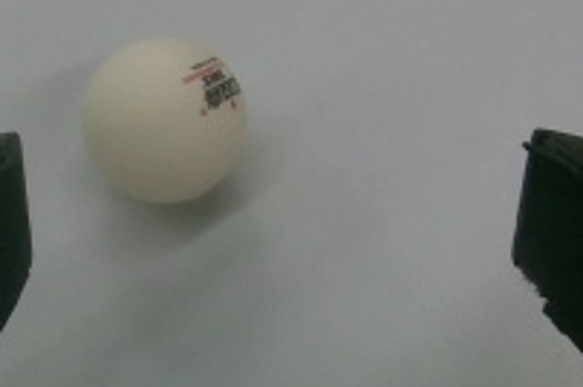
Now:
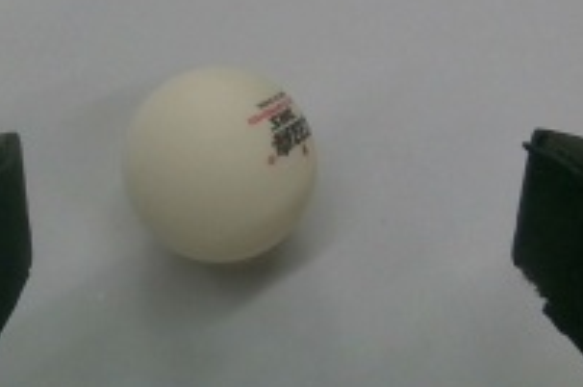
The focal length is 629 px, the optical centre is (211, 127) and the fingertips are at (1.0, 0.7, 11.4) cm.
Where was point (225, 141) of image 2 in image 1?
[164, 98]
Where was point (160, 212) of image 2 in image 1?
[113, 161]
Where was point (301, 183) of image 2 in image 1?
[231, 132]
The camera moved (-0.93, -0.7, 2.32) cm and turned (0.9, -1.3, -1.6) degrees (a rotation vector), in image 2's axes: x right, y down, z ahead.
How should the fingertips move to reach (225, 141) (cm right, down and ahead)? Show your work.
In image 1: (164, 98)
Lens distortion: small
Corrected for the turn = (164, 98) rotated by (-0.9, 1.3, 1.6) degrees = (179, 107)
Shift in x = 179 - 225 = -46 px
Pixels from centre = 179 - 211 = -32 px
Depth = (focal length · move right - pixels from centre · move ahead) / shift = (629 · (-0.93) - (-32) · 2.32) / (-46) = (-584.97 - (-74.24)) / (-46) = -510.73 / (-46) = 11.1 cm
Right of the camera = (x - centre x) · depth / focal length = (225 - 211) · 11.1 / 629 = 0.2 cm
Down from the camera = (y - centre y) · depth / focal length = (141 - 127) · 11.1 / 629 = 0.2 cm
Offset = (right, down, depth) - fingertips = (0.2, 0.2, 11.1) - (1.0, 0.7, 11.4) = (-0.8, -0.5, -0.3) cm
Between the fingers? yes
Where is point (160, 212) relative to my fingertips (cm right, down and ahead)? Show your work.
In image 1: (113, 161)
Lens distortion: small
Corrected for the turn = (113, 161) rotated by (-0.9, 1.3, 1.6) degrees = (126, 168)
Shift in y = 168 - 212 = -44 px
Pixels from centre = 168 - 127 = 41 px
Depth = (focal length · move down - pixels from centre · move ahead) / shift = (629 · (-0.7) - 41 · 2.32) / (-44) = (-440.3 - 95.12) / (-44) = -535.42 / (-44) = 12.2 cm
Right of the camera = (x - centre x) · depth / focal length = (160 - 211) · 12.2 / 629 = -1.0 cm
Down from the camera = (y - centre y) · depth / focal length = (212 - 127) · 12.2 / 629 = 1.6 cm
Offset = (right, down, depth) - fingertips = (-1.0, 1.6, 12.2) - (1.0, 0.7, 11.4) = (-2.0, 0.9, 0.8) cm
Between the fingers? maybe
